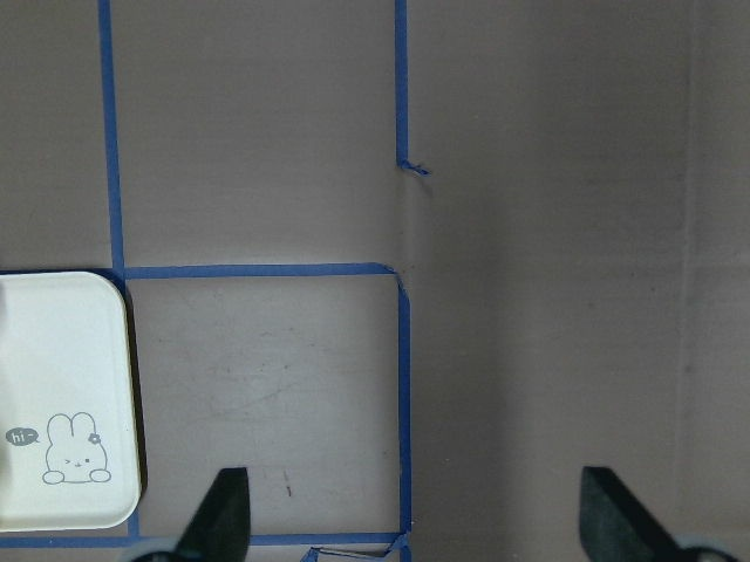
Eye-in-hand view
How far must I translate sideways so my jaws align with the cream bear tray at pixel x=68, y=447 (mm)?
The lateral move that lines the hand up with the cream bear tray at pixel x=68, y=447 is 282 millimeters left.
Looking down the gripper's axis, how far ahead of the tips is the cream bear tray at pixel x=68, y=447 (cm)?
The gripper's remaining advance to be level with the cream bear tray at pixel x=68, y=447 is 30.1 centimeters.
